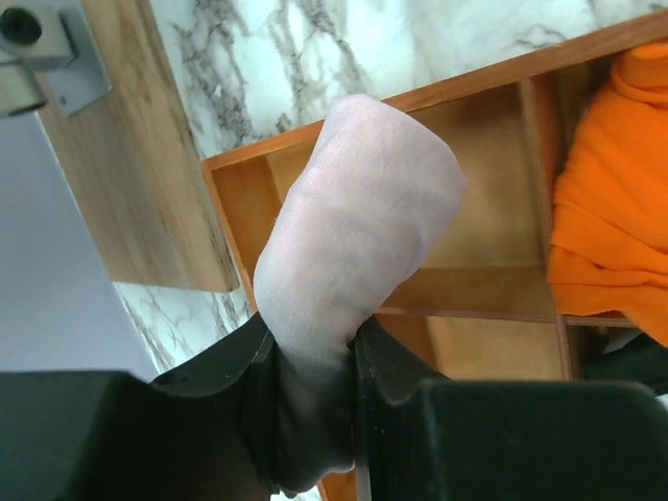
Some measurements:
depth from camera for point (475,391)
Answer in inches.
Approx. 1.3 in
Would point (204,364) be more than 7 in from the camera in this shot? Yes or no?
No
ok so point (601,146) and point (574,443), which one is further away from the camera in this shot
Point (601,146)
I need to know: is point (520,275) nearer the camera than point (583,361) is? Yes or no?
No
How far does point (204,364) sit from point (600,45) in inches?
Approx. 5.1 in
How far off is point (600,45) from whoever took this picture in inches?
Approx. 4.3 in
